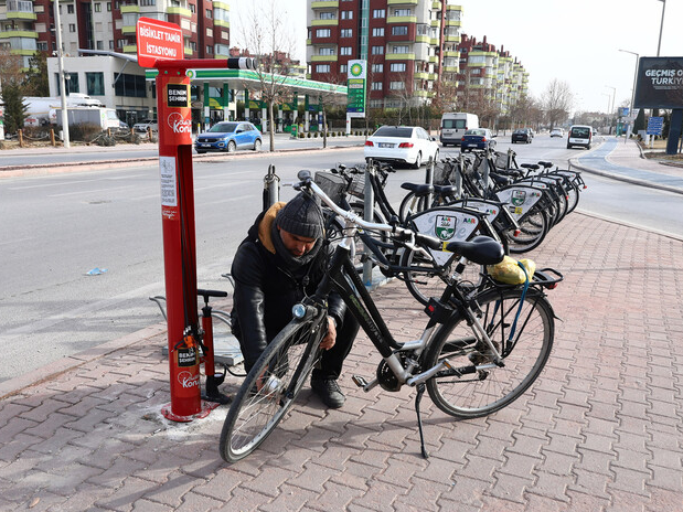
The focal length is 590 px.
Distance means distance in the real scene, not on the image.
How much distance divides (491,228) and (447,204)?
2.46ft

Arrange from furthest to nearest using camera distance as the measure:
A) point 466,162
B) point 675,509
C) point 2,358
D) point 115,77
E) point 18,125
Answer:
point 115,77 → point 18,125 → point 466,162 → point 2,358 → point 675,509

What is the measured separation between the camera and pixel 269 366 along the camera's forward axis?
2829 mm

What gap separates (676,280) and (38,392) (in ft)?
21.7

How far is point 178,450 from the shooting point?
3007 mm

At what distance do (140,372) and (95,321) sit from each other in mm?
1435

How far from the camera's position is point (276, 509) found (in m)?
2.59

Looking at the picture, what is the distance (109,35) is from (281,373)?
7681 centimetres

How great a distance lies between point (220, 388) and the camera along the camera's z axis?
12.2ft

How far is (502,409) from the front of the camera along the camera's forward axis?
144 inches

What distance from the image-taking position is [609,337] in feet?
16.2

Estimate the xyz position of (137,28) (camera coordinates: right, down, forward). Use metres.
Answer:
(-0.98, -1.09, 2.81)

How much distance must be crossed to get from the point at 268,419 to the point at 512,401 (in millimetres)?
1550

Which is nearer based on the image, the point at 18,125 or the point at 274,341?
the point at 274,341

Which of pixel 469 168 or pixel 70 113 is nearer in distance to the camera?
pixel 469 168

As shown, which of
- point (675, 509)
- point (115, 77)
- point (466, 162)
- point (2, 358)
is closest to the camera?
point (675, 509)

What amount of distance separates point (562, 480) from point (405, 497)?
2.62 feet

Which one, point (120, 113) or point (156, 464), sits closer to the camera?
point (156, 464)

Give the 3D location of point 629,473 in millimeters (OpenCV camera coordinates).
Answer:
(1433, 1085, 2986)

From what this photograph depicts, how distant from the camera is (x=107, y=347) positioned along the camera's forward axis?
431cm

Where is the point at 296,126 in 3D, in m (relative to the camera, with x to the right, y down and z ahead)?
(-4.15, -11.87, 54.20)

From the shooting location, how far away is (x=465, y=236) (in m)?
5.75

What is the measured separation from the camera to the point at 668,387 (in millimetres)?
4003
